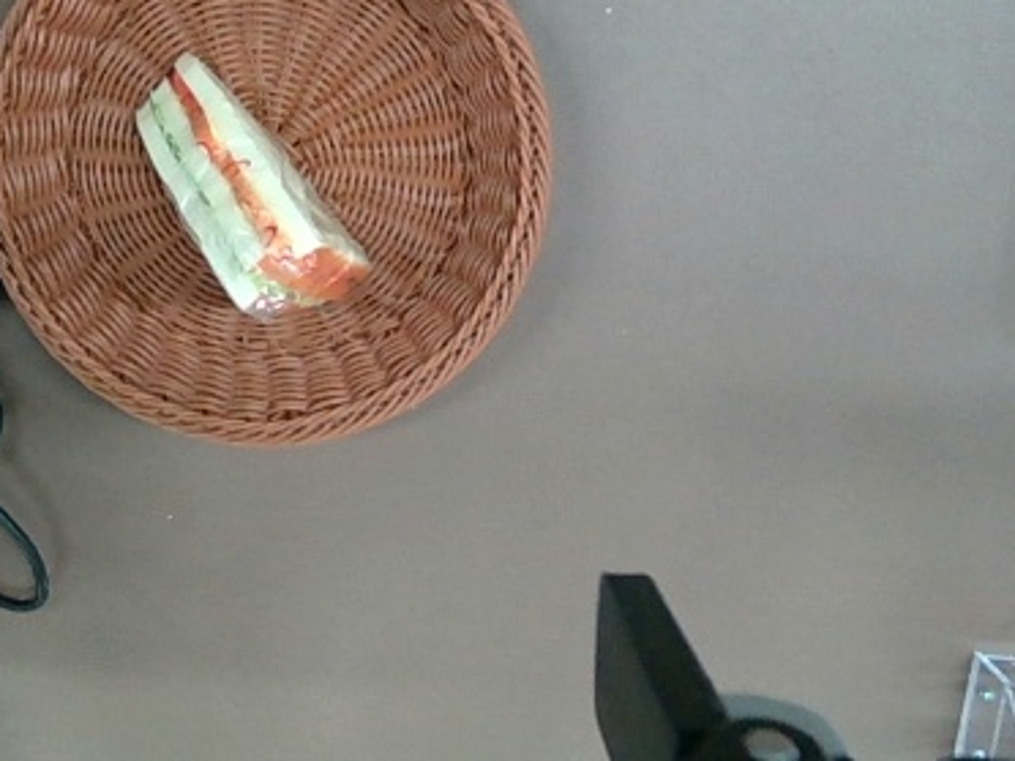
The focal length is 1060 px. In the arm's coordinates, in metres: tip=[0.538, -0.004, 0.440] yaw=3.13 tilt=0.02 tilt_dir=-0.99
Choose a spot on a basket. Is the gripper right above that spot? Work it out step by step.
Basket: at (421, 102)
Spot straight below the gripper: (351, 247)
Offset right in the image: about 0.037 m
Offset up in the image: about 0.069 m
Image right, in the arm's axes = (cos(yaw), sin(yaw)) = (cos(3.13), sin(3.13)) = (-1.000, 0.012)
Image up, in the arm's axes = (-sin(yaw), cos(yaw)) = (-0.012, -1.000)
Move = offset right * image right + offset up * image up = 0.037 * (-1.000, 0.012) + 0.069 * (-0.012, -1.000) = (-0.038, -0.069) m
Goal = tip + move = (0.538, -0.004) + (-0.038, -0.069) = (0.500, -0.073) m
Distance to move = sqrt((-0.038)^2 + (-0.069)^2) = 0.079 m
Lined up (within 0.02 m)? 0.079 >= 0.02, so no
